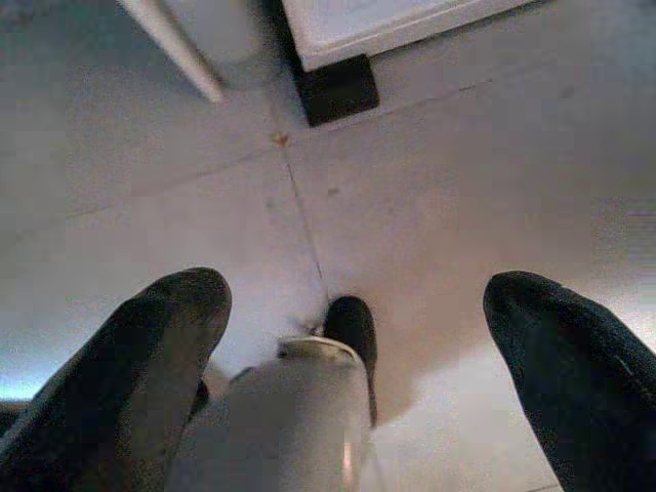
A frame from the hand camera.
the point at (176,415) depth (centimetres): 7
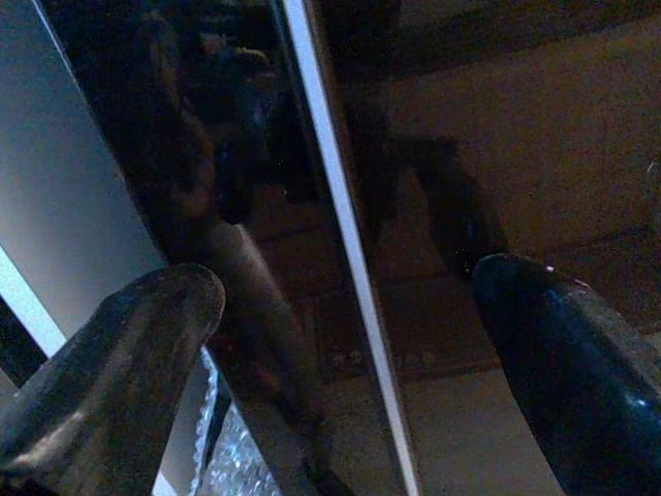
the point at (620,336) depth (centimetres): 7
